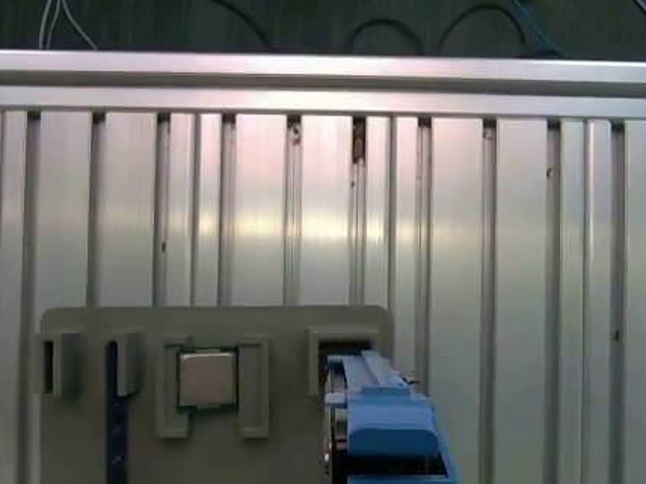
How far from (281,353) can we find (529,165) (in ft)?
0.623

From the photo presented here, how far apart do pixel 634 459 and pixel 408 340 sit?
15.7 cm

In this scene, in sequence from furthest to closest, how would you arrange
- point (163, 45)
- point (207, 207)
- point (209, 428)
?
point (163, 45)
point (207, 207)
point (209, 428)

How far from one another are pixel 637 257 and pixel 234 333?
25.0 cm

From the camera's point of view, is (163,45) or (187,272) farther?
(163,45)

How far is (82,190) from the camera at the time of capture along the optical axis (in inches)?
14.66

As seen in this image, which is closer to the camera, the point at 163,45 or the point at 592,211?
the point at 592,211

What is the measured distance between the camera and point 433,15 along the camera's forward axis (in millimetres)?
1257

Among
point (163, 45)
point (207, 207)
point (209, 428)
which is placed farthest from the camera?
point (163, 45)

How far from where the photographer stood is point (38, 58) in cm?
38.0

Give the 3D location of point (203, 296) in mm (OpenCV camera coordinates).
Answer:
(-73, 33, 364)

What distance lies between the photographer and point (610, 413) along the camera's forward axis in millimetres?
355

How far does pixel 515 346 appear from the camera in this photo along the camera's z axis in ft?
1.174

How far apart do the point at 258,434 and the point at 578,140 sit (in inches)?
10.37

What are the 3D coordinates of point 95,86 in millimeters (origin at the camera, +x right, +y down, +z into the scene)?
(-140, -95, 380)

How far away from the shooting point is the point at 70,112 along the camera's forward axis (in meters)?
0.379

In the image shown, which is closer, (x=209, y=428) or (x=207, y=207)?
(x=209, y=428)

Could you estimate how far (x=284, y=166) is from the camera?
1.221 feet

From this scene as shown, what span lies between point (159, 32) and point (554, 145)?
106.9 centimetres

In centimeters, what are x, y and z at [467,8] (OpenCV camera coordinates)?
(29.6, -47.7, 125.8)

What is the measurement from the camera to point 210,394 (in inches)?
13.42

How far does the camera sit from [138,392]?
0.346 meters

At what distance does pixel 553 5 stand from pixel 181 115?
112.5 centimetres
